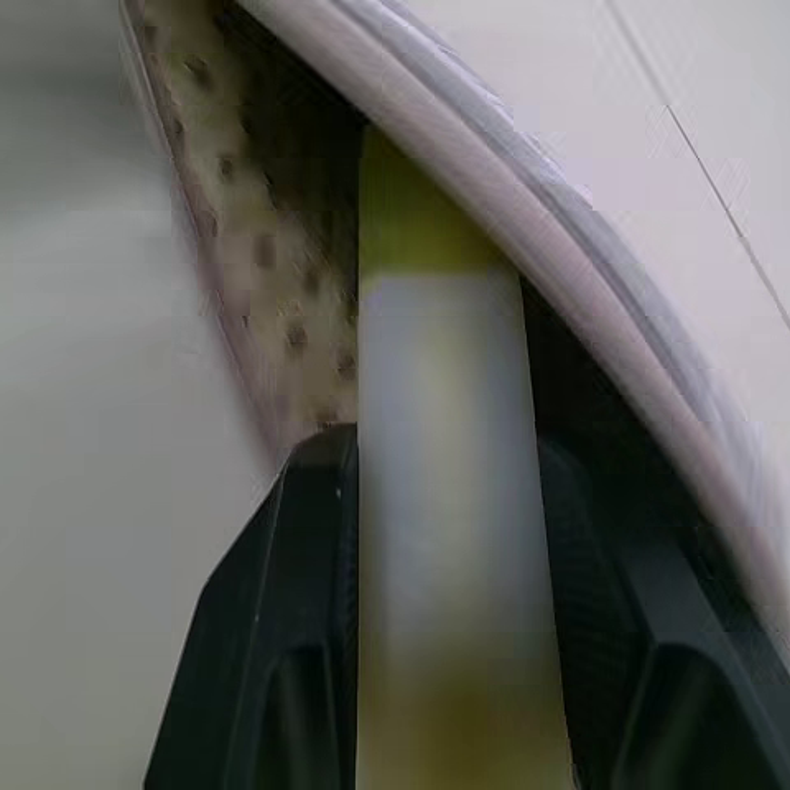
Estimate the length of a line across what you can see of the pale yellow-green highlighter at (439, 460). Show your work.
True span ≈ 2.1 cm
Endpoints: (361, 460), (537, 460)
Span in the image = 537 - 361 = 176 px
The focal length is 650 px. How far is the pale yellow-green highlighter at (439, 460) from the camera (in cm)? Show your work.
Distance = focal length * true span / span in the image = 650 * 2.1 / 176 = 7.8 cm
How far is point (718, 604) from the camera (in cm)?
6.1
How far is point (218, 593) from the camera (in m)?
0.06
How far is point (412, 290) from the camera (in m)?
0.09
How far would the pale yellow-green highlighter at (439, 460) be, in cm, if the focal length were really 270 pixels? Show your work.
Distance = focal length * true span / span in the image = 270 * 2.1 / 176 = 3.2 cm
